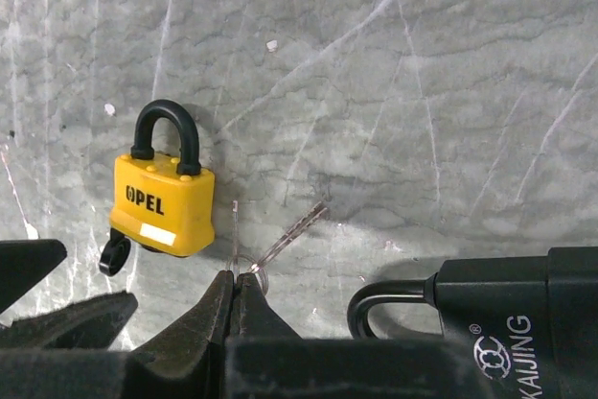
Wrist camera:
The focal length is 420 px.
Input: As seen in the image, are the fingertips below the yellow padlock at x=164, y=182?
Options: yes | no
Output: yes
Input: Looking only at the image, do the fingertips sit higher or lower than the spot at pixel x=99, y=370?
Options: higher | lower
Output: higher
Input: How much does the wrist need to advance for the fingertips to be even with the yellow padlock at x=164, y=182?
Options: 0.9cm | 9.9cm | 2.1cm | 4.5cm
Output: 4.5cm
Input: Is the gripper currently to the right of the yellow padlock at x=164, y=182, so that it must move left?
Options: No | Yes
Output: Yes
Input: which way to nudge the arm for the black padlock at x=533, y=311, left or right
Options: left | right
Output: right
